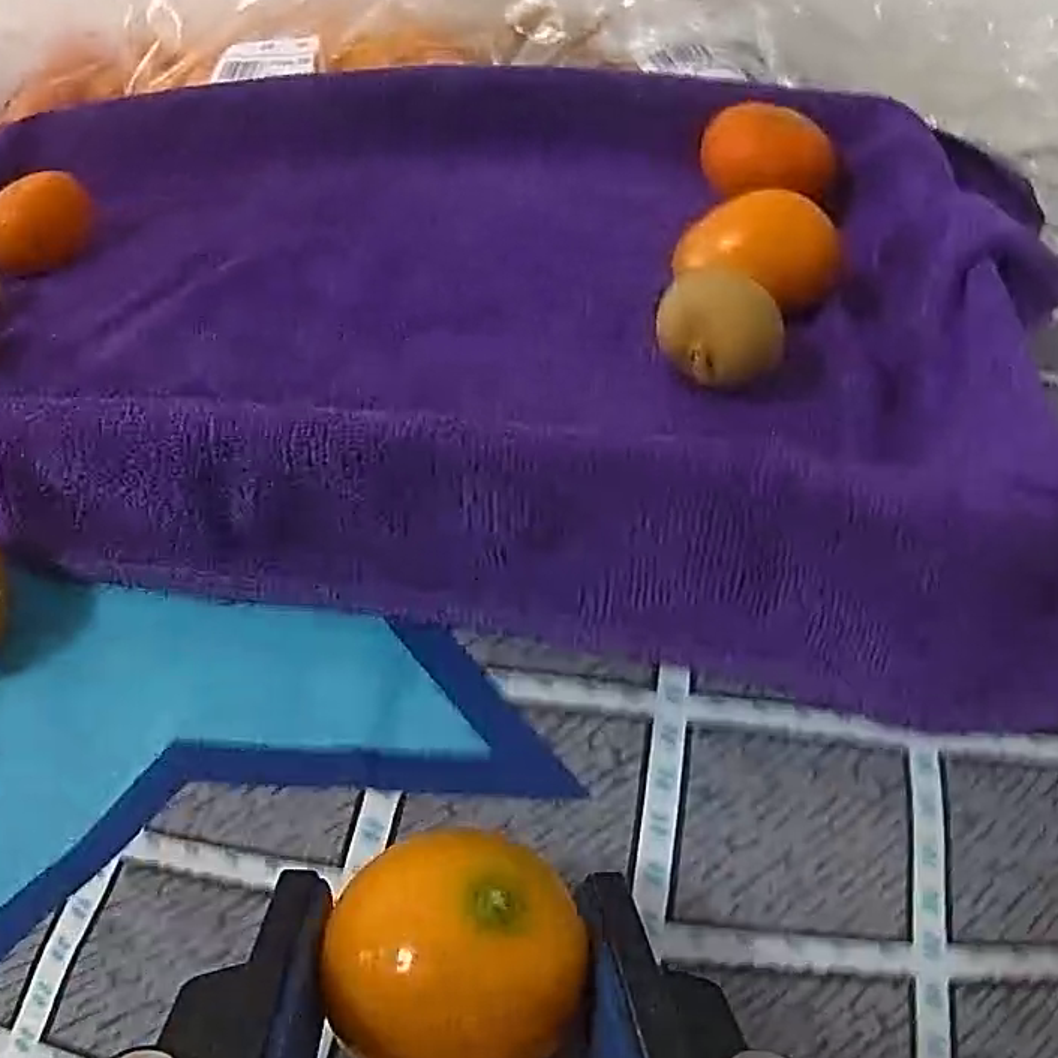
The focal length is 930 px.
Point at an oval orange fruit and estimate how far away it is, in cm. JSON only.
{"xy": [453, 953], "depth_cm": 9.6}
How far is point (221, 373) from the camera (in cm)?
20.8
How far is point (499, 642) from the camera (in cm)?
15.6
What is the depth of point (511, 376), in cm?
19.6
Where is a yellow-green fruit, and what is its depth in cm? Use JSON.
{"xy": [720, 324], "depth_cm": 17.4}
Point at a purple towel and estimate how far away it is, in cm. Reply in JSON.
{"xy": [345, 351], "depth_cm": 20.9}
